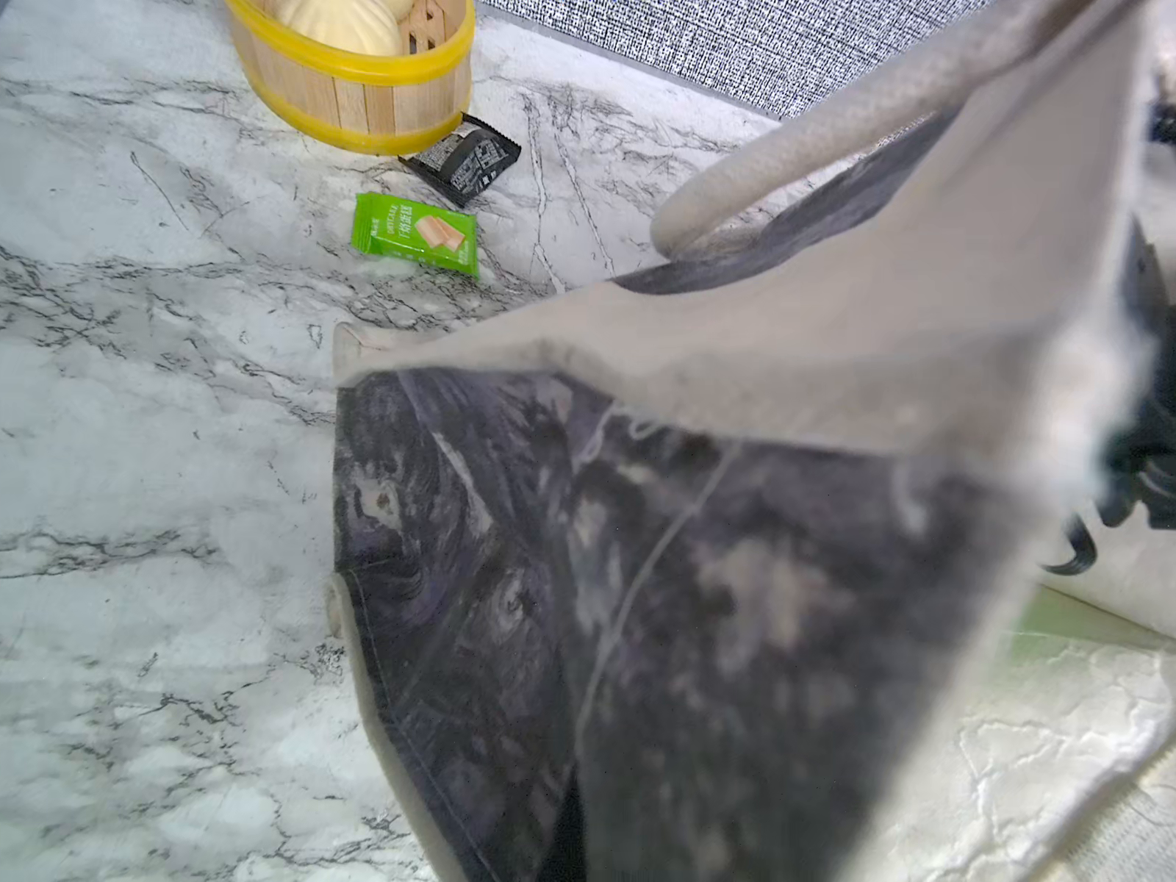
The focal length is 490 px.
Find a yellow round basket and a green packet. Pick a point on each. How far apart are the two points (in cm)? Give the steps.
Yellow round basket: at (365, 102), depth ~ 32.9 cm
Green packet: at (400, 228), depth ~ 33.5 cm
Offset in the image plane ~ 7.9 cm
Depth offset = 33.5 - 32.9 = 0.6 cm
Distance = sqrt(offset in the image plane**2 + depth offset**2) = sqrt(7.9**2 + 0.6**2) = 7.9 cm
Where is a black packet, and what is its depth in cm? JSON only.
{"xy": [473, 154], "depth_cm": 36.9}
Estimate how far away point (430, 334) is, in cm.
33.1
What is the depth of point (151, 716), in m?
0.228
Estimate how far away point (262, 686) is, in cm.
24.4
